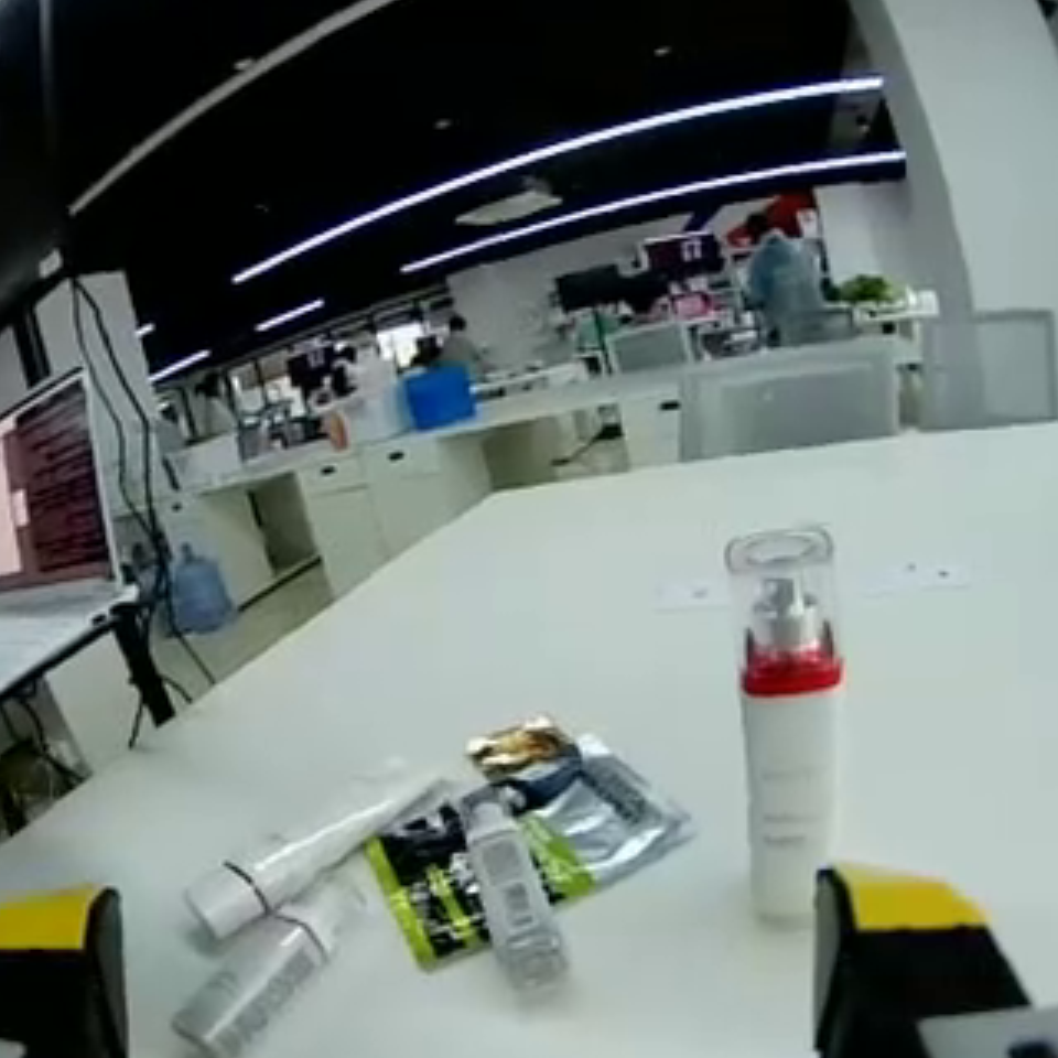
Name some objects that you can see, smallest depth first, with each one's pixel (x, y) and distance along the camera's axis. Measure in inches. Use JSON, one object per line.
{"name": "white red pump bottle", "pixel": [781, 583], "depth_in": 8.6}
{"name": "small clear bottle", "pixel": [527, 937], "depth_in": 10.1}
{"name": "white tube", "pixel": [239, 891], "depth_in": 13.3}
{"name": "grey office chair", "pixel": [834, 391], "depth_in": 43.3}
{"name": "blue box", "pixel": [434, 398], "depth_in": 119.9}
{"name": "grey office chair", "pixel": [831, 322], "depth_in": 128.4}
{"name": "grey office chair", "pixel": [652, 345], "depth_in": 129.2}
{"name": "blue water jug", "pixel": [203, 600], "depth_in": 139.5}

